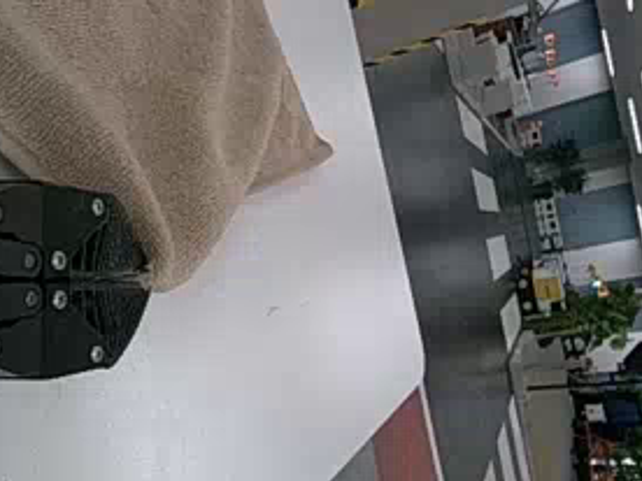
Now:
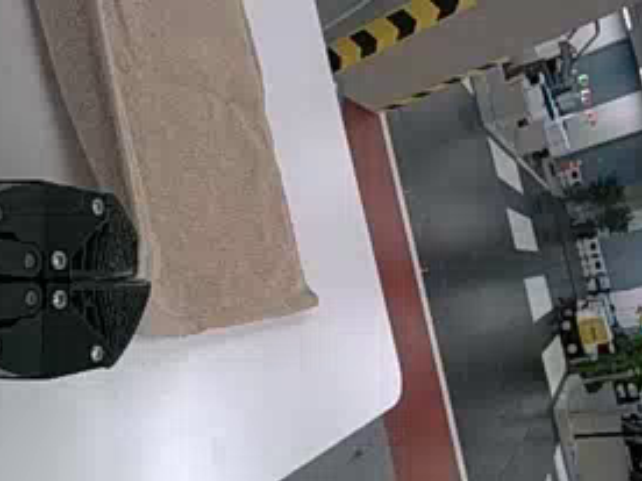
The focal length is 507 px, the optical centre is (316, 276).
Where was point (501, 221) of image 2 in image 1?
[466, 183]
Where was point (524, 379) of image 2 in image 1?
[484, 335]
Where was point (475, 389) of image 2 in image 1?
[441, 346]
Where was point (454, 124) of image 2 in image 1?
[426, 85]
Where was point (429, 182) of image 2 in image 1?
[401, 142]
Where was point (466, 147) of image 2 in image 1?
[436, 108]
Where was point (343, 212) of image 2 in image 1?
[371, 193]
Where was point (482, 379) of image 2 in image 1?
[447, 337]
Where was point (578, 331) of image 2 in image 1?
[533, 289]
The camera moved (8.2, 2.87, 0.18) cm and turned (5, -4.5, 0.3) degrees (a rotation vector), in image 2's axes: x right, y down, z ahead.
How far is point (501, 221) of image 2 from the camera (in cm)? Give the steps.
Same point in image 1: (466, 183)
Lens distortion: small
With the camera's turn undone = (466, 183) rotated by (-5, 4.5, -0.3) degrees = (508, 225)
Disparity in x = 508 − 501 = 7 px, too small to triangulate
Depth ≈ 589.9 cm
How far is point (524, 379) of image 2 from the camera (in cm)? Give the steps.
Same point in image 1: (484, 335)
Lens distortion: small
With the camera's turn undone = (484, 335) rotated by (-5, 4.5, -0.3) degrees = (533, 382)
Disparity in x = 533 − 524 = 9 px, too small to triangulate
Depth ≈ 511.6 cm
